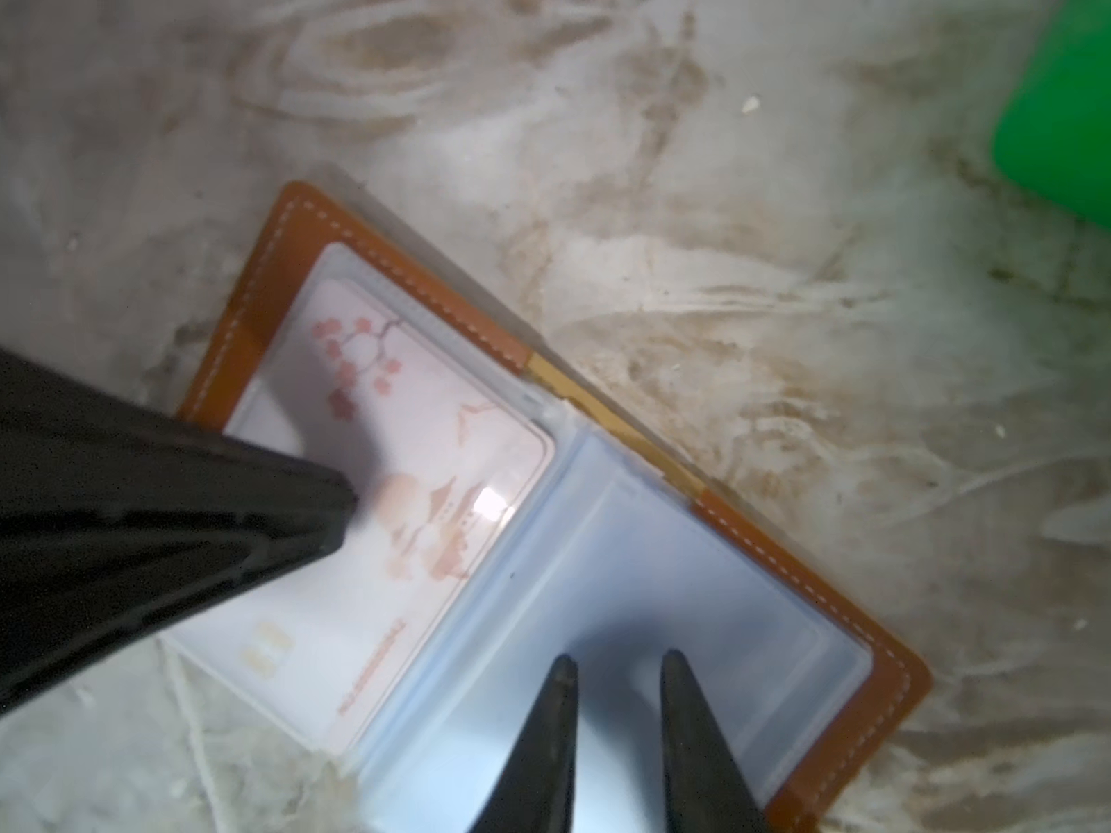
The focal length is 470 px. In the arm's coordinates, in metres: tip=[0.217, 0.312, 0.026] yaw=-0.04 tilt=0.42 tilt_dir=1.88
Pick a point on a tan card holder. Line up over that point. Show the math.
Tan card holder: pixel (649, 563)
Where the gripper would land: (618, 661)
Offset right in the image ≈ 0.006 m
Offset up in the image ≈ 0.020 m
Image right, in the arm's axes = (cos(yaw), sin(yaw)) = (cos(-0.04), sin(-0.04)) = (0.999, -0.040)
Image up, in the arm's axes = (-sin(yaw), cos(yaw)) = (0.040, 0.999)
Move = offset right × image right + offset up × image up = 0.006 × (0.999, -0.040) + 0.020 × (0.040, 0.999) = (0.007, 0.020) m
Goal = tip + move = (0.217, 0.312) + (0.007, 0.020) = (0.224, 0.332) m
Distance to move = √(0.007² + 0.020²) = 0.021 m
Already lined up (within 0.02 m)? 0.021 ≥ 0.02, so no
